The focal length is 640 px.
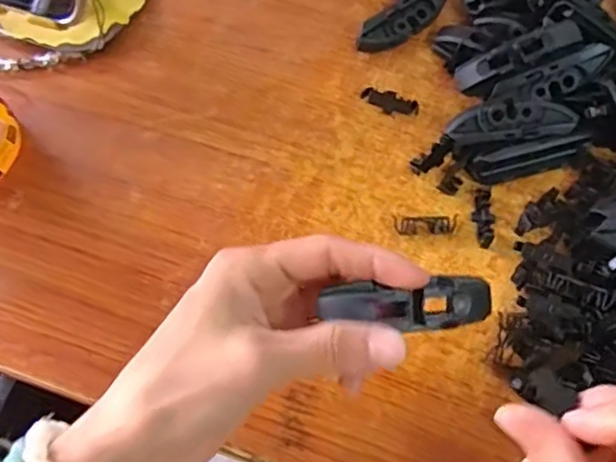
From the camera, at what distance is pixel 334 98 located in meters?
0.401

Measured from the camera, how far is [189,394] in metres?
0.222

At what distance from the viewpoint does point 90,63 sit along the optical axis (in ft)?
1.371

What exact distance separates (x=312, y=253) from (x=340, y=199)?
120 mm

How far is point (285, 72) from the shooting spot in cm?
41.0

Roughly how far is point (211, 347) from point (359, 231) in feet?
0.494

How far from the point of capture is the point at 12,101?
40.2 centimetres

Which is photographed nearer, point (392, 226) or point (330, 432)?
point (330, 432)

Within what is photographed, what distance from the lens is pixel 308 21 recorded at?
42.9 centimetres

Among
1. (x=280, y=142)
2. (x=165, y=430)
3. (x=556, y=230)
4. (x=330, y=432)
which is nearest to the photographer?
(x=165, y=430)

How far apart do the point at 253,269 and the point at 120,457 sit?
0.268ft

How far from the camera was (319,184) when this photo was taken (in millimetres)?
375

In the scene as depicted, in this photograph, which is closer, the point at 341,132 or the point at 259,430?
the point at 259,430

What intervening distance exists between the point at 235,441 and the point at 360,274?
12.0 cm

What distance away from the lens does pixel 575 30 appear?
362mm

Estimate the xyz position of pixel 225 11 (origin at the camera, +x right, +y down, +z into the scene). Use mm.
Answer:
(-55, -147, 432)

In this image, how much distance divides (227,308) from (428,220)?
0.156 meters

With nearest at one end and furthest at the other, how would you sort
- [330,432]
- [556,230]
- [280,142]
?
[330,432] → [556,230] → [280,142]

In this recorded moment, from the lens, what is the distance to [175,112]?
401 millimetres

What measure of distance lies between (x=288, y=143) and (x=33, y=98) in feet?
0.531

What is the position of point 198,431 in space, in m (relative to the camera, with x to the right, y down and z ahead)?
(-0.039, 0.072, 0.233)

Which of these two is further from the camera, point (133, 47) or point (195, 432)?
point (133, 47)

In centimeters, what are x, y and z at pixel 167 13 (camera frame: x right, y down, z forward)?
(-9.3, -14.4, 43.1)
